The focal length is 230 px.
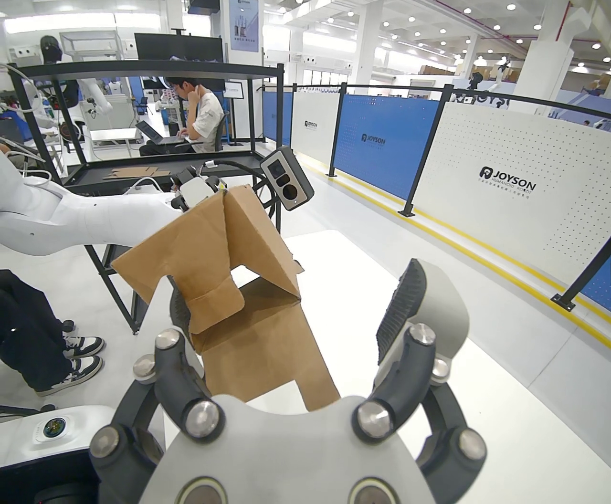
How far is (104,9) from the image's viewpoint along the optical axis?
292.2 centimetres

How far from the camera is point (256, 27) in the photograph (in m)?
2.774

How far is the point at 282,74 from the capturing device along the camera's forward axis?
2.551ft

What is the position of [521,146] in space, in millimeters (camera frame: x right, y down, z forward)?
(1288, -591, 1291)

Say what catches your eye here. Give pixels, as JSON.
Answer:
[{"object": "carton", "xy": [228, 237]}]

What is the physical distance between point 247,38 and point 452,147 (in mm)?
2855

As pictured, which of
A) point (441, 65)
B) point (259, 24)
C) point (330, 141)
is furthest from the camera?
point (441, 65)

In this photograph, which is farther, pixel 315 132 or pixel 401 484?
pixel 315 132

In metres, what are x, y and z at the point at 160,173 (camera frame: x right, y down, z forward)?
(-0.558, -0.284, 0.888)

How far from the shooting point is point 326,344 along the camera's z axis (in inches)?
18.15

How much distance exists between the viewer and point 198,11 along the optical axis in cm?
239.5

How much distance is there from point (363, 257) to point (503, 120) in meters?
1.456

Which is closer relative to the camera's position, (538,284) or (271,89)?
(538,284)

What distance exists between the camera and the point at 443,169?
1659mm

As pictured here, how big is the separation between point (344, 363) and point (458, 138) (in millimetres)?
1768

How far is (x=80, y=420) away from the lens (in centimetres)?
50.8

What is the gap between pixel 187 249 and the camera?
0.439ft

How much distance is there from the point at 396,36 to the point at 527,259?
239.68 inches
